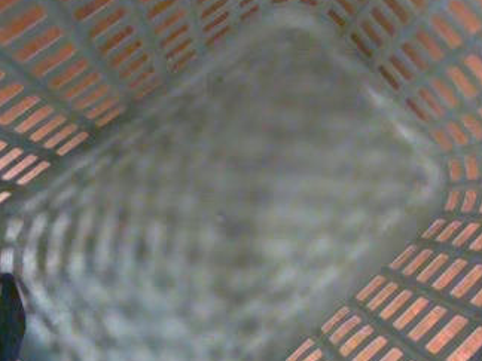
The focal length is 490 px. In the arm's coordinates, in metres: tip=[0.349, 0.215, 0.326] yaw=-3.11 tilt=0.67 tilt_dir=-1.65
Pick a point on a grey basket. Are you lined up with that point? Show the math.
Grey basket: pixel (98, 118)
Spot straight below the gripper: (229, 246)
Error right in the picture ≈ -0.104 m
Error up in the picture ≈ 0.097 m
Picture right, in the arm's axes = (cos(yaw), sin(yaw)) = (cos(-3.11), sin(-3.11)) = (-1.000, -0.032)
Picture up, in the arm's axes = (-sin(yaw), cos(yaw)) = (0.032, -1.000)
Move = error right * picture right + error up * picture up = -0.104 * (-1.000, -0.032) + 0.097 * (0.032, -1.000) = (0.107, -0.094) m
New position = tip + move = (0.349, 0.215) + (0.107, -0.094) = (0.456, 0.121) m
Distance to move = sqrt(0.107^2 + (-0.094)^2) = 0.142 m
Lined up (within 0.02 m)? 0.142 >= 0.02, so no
